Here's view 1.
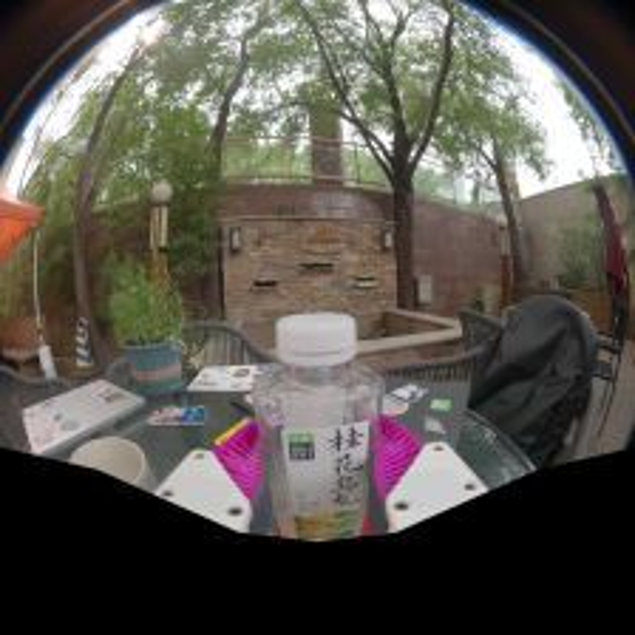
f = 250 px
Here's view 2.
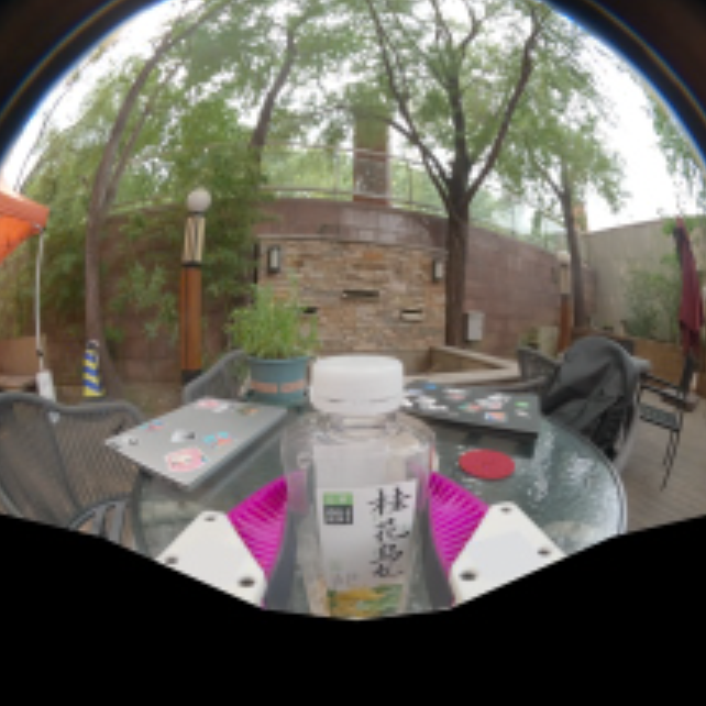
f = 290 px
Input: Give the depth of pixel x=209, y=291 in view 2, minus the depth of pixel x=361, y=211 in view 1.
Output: -2.7 feet
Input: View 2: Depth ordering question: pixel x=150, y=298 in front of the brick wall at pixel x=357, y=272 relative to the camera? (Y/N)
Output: Y
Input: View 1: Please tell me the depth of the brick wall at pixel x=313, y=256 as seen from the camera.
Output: 11.0 feet
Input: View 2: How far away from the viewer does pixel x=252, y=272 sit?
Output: 9.9 feet
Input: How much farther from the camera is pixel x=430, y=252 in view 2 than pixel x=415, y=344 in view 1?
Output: 5.4 feet
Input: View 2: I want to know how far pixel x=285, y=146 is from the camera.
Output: 9.9 feet
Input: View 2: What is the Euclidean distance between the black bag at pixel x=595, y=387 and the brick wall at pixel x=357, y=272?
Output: 10.5 feet
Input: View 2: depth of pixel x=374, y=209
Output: 11.4 feet
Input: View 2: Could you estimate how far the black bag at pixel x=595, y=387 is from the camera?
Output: 1.9 feet
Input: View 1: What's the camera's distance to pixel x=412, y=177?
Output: 10.8 feet
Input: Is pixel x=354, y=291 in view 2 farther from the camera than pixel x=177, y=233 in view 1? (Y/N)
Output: Y
